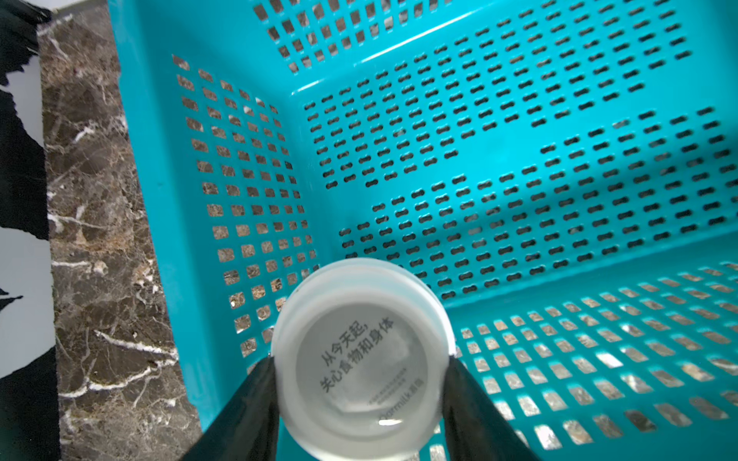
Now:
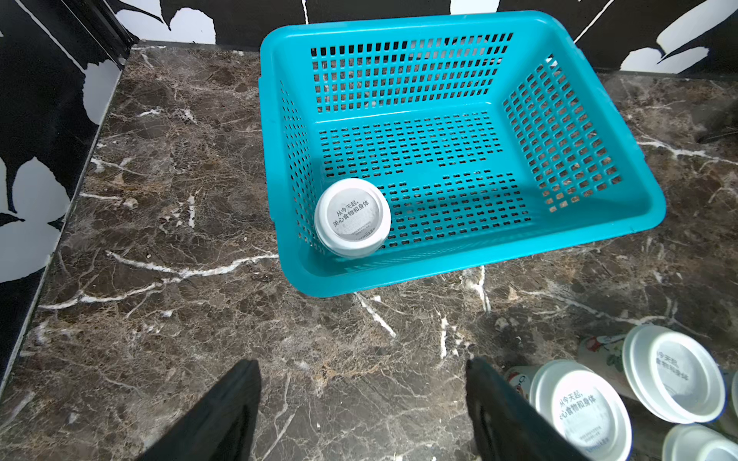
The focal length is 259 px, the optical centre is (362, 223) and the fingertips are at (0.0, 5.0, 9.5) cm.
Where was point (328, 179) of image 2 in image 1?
[329, 193]
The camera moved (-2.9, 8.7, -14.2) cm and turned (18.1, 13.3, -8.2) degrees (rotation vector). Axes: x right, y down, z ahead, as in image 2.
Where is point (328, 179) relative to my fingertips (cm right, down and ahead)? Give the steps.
In image 1: (329, 193)
Lens distortion: small
Corrected for the turn = (329, 193) rotated by (-18.1, -13.3, 8.2) degrees = (263, 267)
Shift in y = 267 − 179 = 88 px
Pixels from centre = 267 − 223 = 44 px
Depth = (focal length × move down − pixels from centre × move ahead) ÷ shift = (259 × 8.7 − 44 × (-14.2)) ÷ 88 = (2253.3 − (-624.8)) ÷ 88 = 2878.1 ÷ 88 = 32.7 cm
Right of the camera ≈ -4.3 cm
Down from the camera ≈ -5.3 cm
From the fingertips = (right, down, depth) − fingertips = (-4.3, -5.3, 32.7) − (0.0, 5.0, 9.5) = (-4.3, -10.3, 23.2) cm
Is that point where the fingertips would close? no
